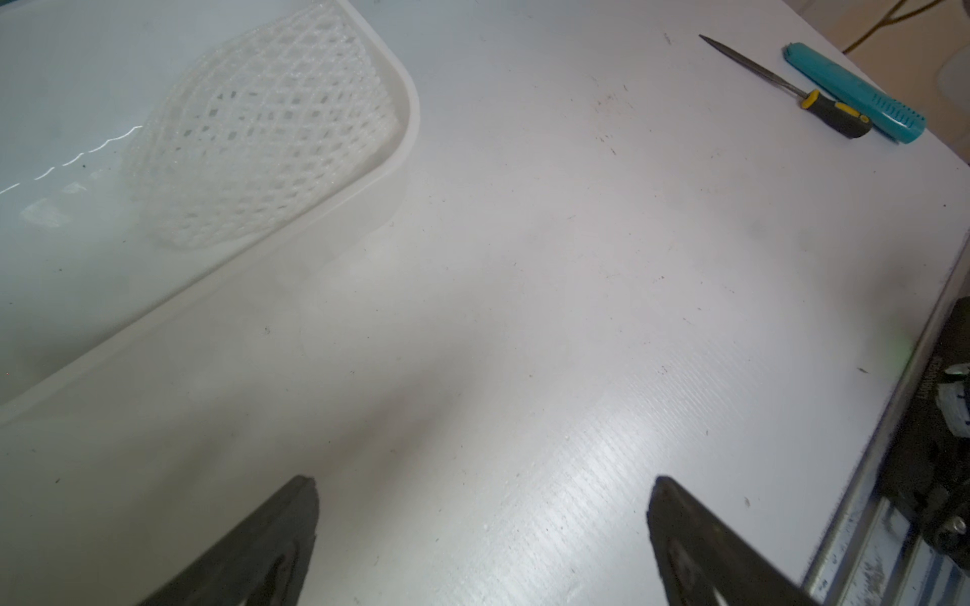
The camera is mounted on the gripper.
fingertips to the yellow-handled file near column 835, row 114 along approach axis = 0.288 m.
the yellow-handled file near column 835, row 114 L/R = Right.
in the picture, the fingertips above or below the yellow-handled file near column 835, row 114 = Below.
